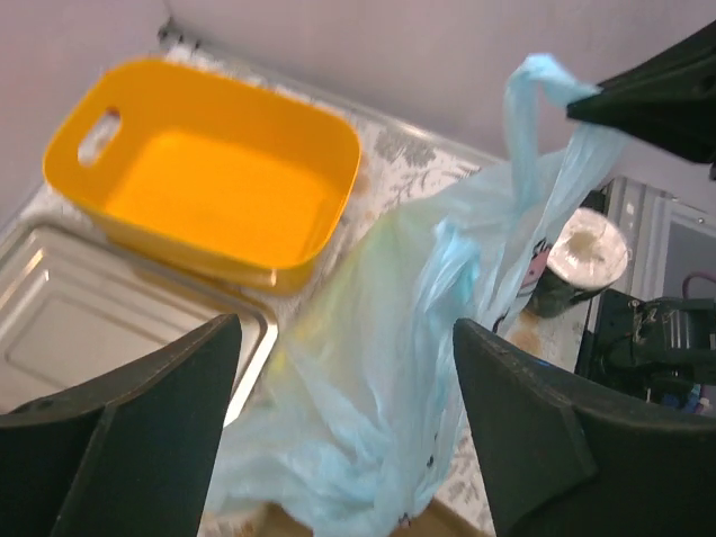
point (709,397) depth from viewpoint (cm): 54
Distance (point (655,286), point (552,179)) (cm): 42
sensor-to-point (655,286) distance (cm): 59
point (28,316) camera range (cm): 49
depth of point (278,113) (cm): 53
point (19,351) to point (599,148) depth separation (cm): 20
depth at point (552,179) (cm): 29
